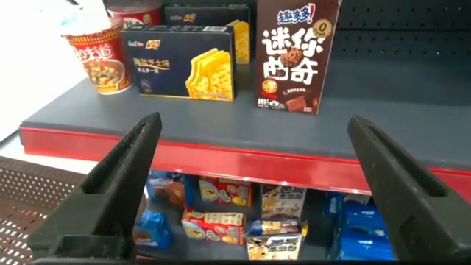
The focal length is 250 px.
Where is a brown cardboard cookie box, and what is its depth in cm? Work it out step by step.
Position in the image: (295, 51)
Edges: (257, 54), (329, 57)
Apparent span = sqrt((329 - 257)^2 + (57 - 54)^2) = 72 px
True span ≈ 8.5 cm
Depth = focal length * true span / apparent span = 250 * 8.5 / 72 = 29.5 cm
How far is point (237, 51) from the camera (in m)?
0.450
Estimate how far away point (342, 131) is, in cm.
31.3
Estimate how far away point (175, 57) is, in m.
0.333
